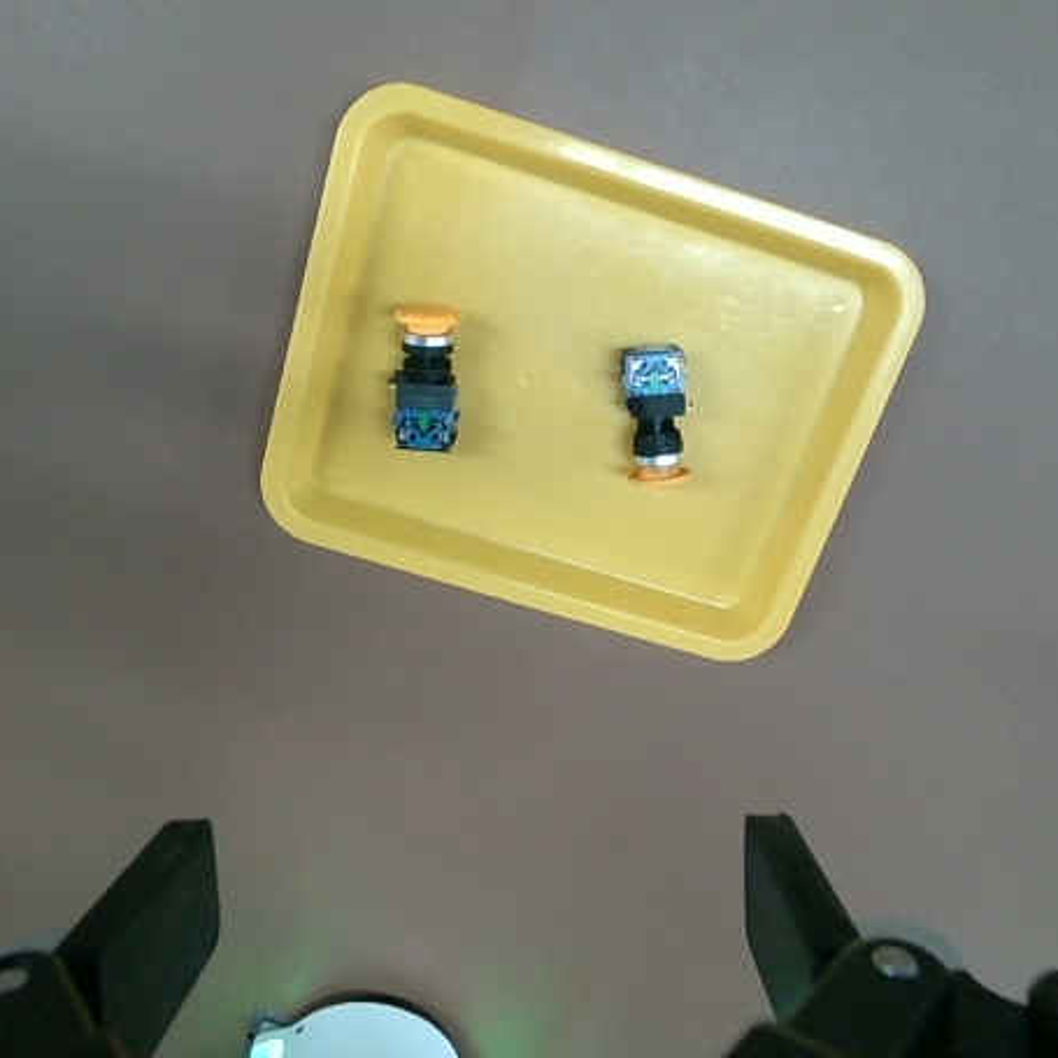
Question: Across, is the yellow tray bigger than 74 centimetres?
Answer: No

Question: At what distance from the camera does the yellow tray appear? Reply in plain English.
Answer: Roughly 51.4 centimetres from the viewpoint.

